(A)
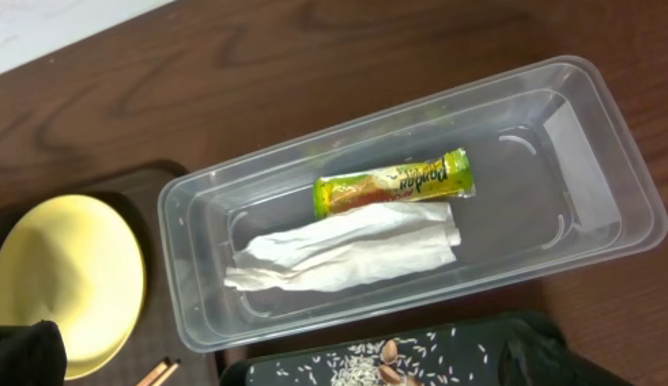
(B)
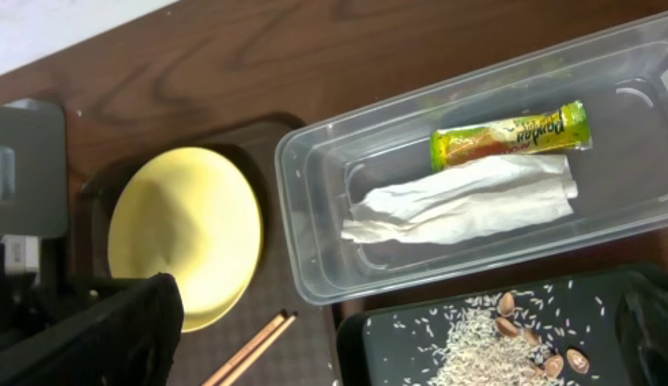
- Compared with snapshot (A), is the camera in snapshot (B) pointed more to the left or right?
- Left.
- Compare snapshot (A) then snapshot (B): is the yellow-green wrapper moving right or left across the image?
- Right.
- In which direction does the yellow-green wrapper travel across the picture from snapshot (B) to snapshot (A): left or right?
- Left.
